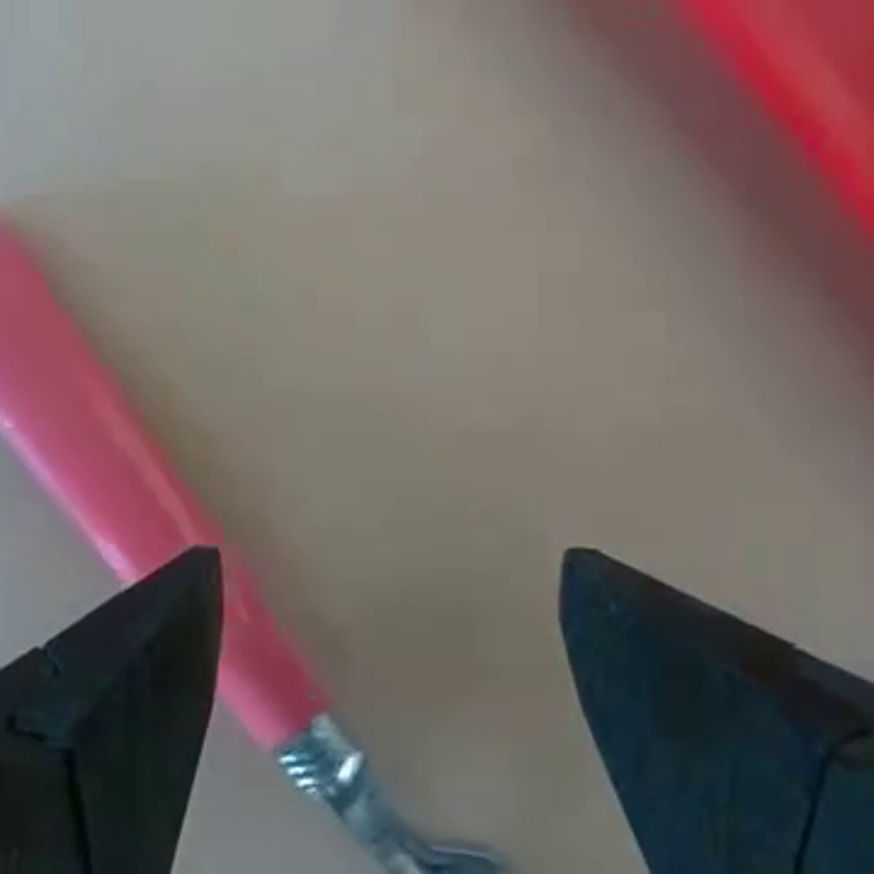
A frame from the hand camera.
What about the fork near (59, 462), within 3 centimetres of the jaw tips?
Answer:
nope
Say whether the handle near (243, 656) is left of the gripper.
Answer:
yep
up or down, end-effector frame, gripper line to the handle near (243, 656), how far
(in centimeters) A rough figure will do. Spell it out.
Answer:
two centimetres down
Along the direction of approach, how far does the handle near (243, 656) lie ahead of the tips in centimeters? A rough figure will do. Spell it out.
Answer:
one centimetre
